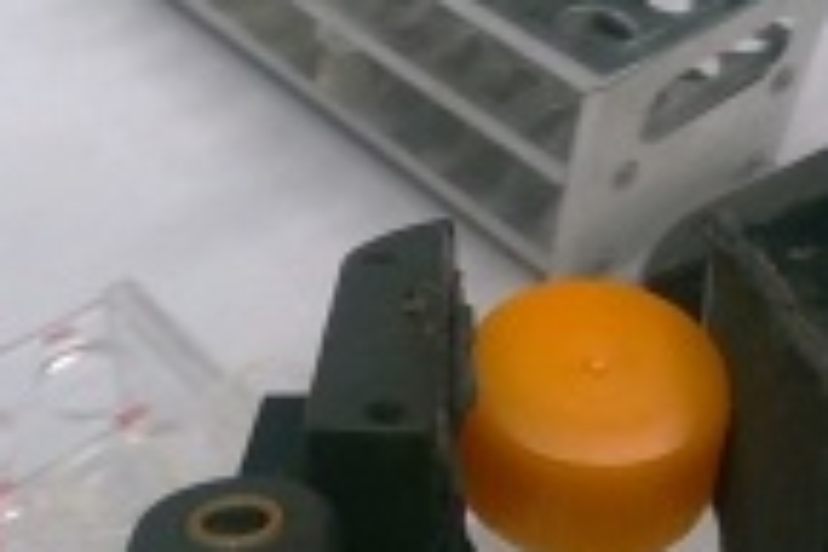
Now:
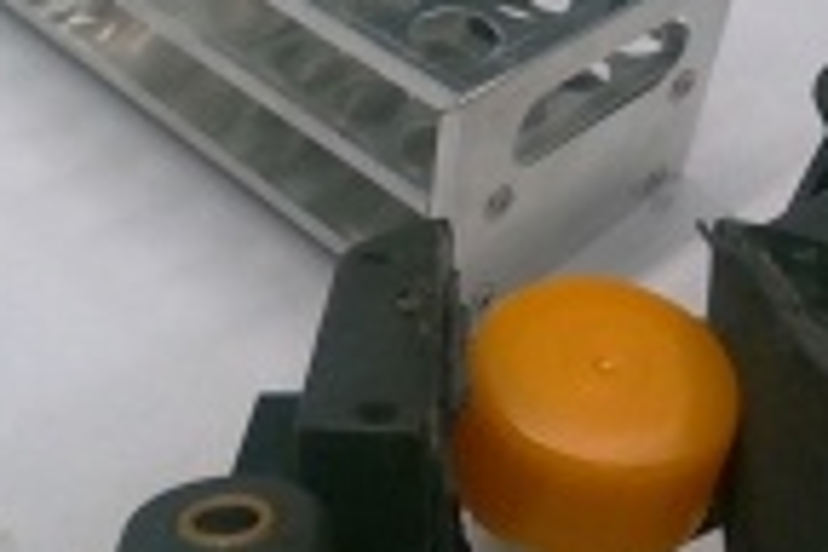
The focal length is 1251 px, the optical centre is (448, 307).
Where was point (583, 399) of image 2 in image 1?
moved
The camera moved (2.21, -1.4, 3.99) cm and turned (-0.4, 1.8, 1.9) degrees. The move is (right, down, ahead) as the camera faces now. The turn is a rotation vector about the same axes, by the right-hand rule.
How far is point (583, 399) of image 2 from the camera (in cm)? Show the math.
In image 1: it moved, so can't triangulate
Depth by eye ≈ 9.3 cm
